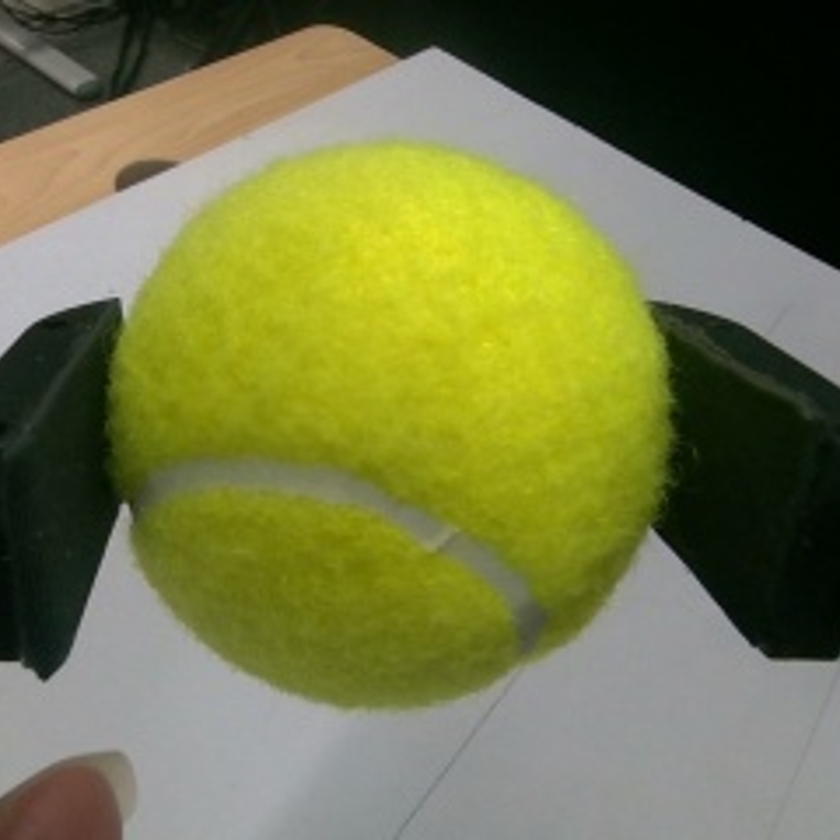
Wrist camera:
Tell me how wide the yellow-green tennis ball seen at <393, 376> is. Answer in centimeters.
I'd say 5.4 cm.
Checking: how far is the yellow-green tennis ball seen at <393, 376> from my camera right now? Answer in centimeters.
The yellow-green tennis ball seen at <393, 376> sits about 6.0 cm away.
